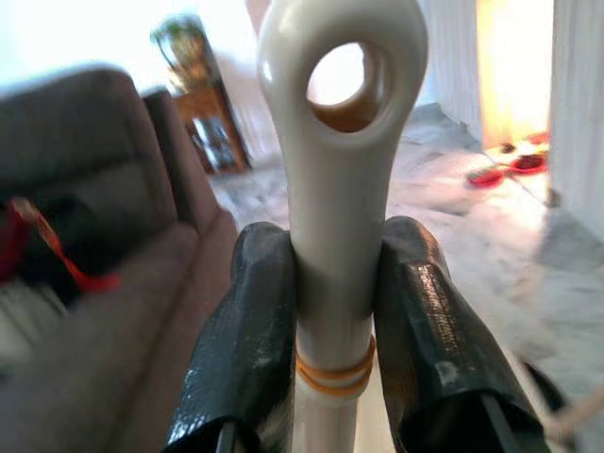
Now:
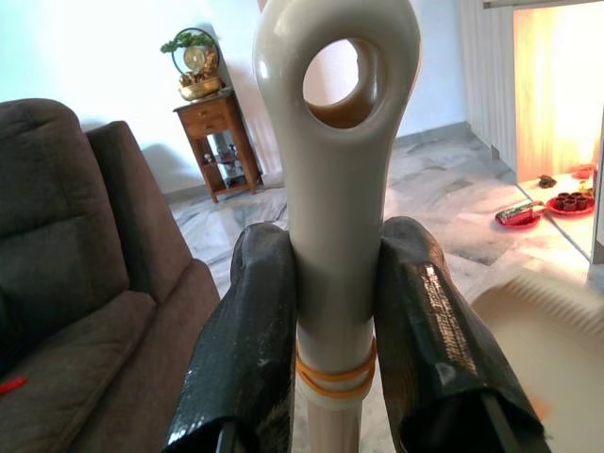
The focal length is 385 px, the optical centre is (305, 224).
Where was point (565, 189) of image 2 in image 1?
[523, 152]
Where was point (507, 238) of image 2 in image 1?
[477, 194]
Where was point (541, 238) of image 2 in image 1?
[505, 192]
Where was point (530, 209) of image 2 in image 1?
[495, 170]
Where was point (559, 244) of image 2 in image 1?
[519, 195]
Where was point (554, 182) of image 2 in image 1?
[514, 148]
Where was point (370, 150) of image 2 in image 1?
on the gripper
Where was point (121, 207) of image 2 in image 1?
[168, 155]
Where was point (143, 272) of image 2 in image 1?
[188, 210]
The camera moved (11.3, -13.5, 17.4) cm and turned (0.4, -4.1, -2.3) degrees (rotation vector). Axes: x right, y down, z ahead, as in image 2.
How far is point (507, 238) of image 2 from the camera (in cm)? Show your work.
Same point in image 1: (477, 194)
Lens distortion: small
With the camera's turn undone = (477, 194) rotated by (-0.4, 4.1, 2.3) degrees = (512, 203)
Parallax in y = 203 - 238 = -35 px
Pixels from centre = 203 - 224 = -21 px
Depth = (focal length * move down - pixels from centre * move ahead) / parallax = (385 * (-13.5) - (-21) * 17.4) / (-35) = (-5197.5 - (-365.4)) / (-35) = -4832.1 / (-35) = 138.1 cm
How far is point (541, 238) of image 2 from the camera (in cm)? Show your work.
Same point in image 1: (505, 192)
Lens distortion: small
With the camera's turn undone = (505, 192) rotated by (-0.4, 4.1, 2.3) degrees = (542, 202)
Parallax in y = 202 - 238 = -36 px
Pixels from centre = 202 - 224 = -22 px
Depth = (focal length * move down - pixels from centre * move ahead) / parallax = (385 * (-13.5) - (-22) * 17.4) / (-36) = (-5197.5 - (-382.8)) / (-36) = -4814.7 / (-36) = 133.7 cm
